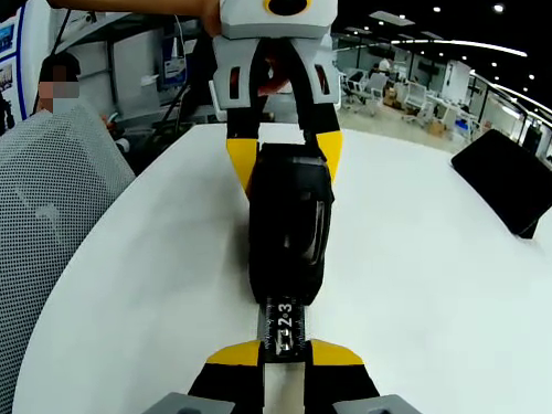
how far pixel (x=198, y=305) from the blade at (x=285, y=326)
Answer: approx. 6.4 cm
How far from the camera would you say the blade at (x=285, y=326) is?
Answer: approx. 12.3 cm
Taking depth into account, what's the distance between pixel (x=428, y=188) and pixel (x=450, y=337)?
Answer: approx. 23.7 cm
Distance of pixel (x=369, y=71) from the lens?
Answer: approx. 421.0 cm
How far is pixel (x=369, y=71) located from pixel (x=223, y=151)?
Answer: approx. 526.9 cm
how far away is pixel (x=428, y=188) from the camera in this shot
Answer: approx. 29.5 cm
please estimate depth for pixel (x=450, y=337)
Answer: approx. 11.9 cm
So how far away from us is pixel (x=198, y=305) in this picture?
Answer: approx. 14.6 cm
